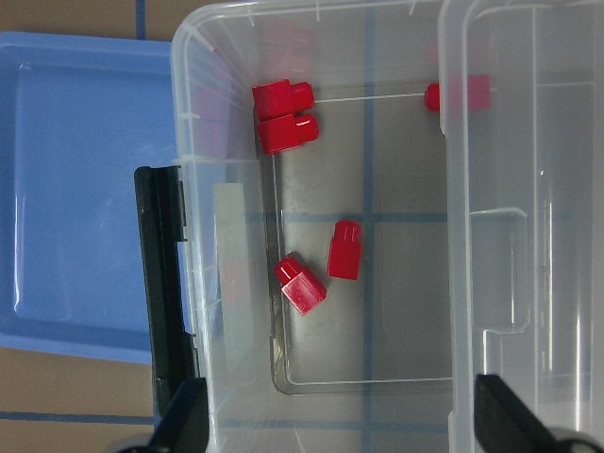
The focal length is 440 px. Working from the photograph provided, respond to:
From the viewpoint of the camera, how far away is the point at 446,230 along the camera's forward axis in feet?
1.51

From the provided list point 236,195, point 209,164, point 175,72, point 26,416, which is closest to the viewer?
point 175,72

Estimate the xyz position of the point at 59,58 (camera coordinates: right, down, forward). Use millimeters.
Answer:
(-254, -176, 453)

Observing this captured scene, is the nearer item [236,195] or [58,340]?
[236,195]

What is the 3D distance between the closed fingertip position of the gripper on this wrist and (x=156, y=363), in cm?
18.9

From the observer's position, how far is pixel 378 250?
0.47 meters

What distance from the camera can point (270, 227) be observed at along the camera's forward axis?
1.536 feet

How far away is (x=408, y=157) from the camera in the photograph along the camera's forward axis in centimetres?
45.2

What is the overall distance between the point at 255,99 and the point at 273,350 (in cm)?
26.7

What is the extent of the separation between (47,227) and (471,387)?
454 mm

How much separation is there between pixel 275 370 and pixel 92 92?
0.36 m

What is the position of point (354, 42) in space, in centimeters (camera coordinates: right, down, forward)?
(3.9, -14.5, 34.2)

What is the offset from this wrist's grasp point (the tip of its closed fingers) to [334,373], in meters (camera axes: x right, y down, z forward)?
(0.021, 0.102, 0.322)

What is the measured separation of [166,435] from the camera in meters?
0.11

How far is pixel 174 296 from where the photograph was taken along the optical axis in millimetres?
309

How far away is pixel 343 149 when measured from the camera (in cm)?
45.5

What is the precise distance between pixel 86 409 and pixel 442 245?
1.454 feet

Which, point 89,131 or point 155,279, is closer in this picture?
point 155,279

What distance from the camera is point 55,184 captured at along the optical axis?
0.48 metres

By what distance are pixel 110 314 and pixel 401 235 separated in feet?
1.09

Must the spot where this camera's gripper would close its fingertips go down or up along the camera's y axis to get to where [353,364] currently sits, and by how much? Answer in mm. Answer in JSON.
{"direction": "down", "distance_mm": 92}

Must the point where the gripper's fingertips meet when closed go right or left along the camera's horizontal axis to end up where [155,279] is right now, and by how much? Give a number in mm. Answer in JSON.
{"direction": "left", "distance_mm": 115}

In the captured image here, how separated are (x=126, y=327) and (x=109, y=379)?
0.07 m

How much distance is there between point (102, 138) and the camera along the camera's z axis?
47.0cm

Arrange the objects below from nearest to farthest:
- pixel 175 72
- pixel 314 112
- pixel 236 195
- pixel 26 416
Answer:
pixel 175 72 → pixel 236 195 → pixel 314 112 → pixel 26 416

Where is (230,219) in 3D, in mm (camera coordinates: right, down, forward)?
(-61, -7, 361)

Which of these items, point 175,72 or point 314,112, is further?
point 314,112
